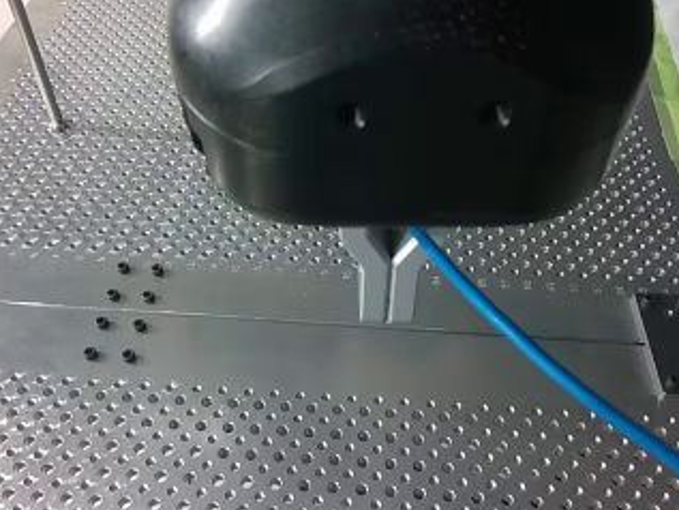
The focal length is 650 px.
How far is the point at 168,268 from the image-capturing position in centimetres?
57.9

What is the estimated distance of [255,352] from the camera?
0.52m

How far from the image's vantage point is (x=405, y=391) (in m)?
0.50

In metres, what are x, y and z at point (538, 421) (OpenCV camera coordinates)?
(0.149, 0.125, 0.485)

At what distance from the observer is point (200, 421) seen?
48.0cm

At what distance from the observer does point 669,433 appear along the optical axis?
0.48 meters

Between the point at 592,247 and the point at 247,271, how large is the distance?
1.045 feet

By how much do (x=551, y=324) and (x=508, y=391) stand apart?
0.262 ft

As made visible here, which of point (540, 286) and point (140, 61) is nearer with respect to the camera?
point (540, 286)

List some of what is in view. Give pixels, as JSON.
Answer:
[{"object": "cable", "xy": [542, 369]}]

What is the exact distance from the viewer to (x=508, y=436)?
476 millimetres

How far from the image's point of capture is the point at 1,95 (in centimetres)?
74.5

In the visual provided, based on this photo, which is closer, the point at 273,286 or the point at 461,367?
the point at 461,367

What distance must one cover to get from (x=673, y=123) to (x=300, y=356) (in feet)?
1.68

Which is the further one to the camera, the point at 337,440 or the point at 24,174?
the point at 24,174

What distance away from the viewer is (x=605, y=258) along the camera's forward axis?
0.60 metres

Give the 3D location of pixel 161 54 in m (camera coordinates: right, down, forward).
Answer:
(-0.218, -0.246, 0.810)

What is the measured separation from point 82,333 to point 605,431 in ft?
1.36
